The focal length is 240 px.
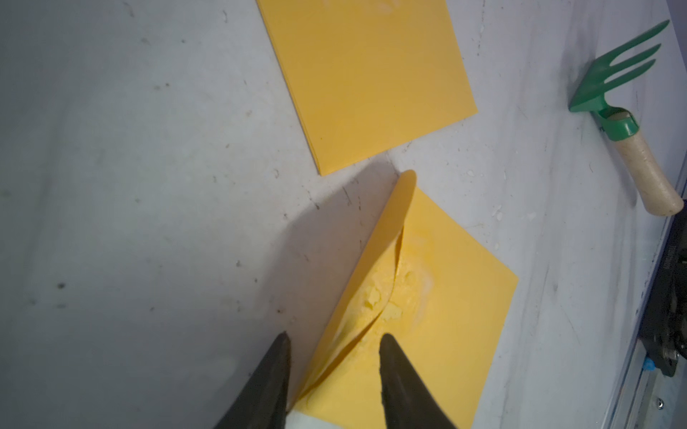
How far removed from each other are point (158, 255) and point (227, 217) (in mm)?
25

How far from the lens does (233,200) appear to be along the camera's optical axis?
0.307 feet

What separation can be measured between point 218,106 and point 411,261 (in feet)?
0.323

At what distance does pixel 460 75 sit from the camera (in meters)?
0.145

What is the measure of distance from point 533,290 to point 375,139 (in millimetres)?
155

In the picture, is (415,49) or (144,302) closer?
(144,302)

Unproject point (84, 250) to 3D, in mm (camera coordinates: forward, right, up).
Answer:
(76, -80, -12)

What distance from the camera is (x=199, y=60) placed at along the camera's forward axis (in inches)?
3.55

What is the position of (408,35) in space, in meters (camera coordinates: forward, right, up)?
(0.130, 0.038, 0.089)

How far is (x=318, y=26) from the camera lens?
10.9 cm

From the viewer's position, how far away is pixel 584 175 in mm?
204

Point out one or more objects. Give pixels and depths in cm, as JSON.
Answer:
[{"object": "envelope", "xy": [446, 297], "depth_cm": 11.9}, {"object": "green rake", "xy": [621, 129], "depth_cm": 20.4}]

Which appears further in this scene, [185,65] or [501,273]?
[501,273]

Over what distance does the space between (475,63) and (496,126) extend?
40 millimetres

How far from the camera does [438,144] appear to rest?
137 millimetres

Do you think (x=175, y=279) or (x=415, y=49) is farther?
(x=415, y=49)

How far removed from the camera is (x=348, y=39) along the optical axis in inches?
4.53

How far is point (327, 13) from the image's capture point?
0.111 m
